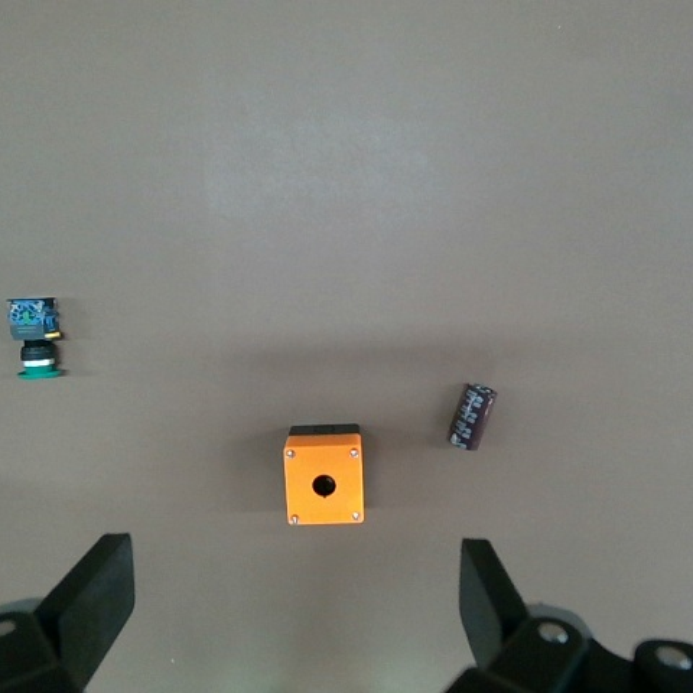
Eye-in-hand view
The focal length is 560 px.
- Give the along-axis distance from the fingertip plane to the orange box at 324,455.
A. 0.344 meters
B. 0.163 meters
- A
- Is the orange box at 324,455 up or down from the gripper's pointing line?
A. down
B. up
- A
